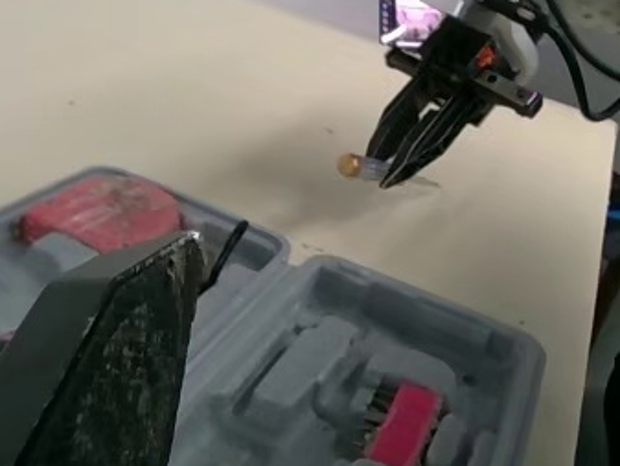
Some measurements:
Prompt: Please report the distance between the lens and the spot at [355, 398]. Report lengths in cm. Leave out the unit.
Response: 27.1

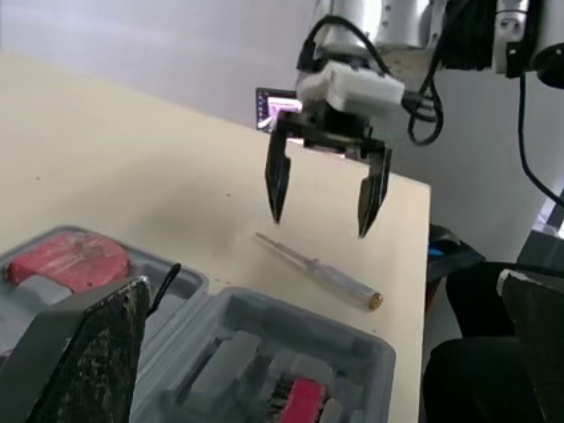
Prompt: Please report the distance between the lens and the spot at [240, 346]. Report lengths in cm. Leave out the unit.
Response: 28.4

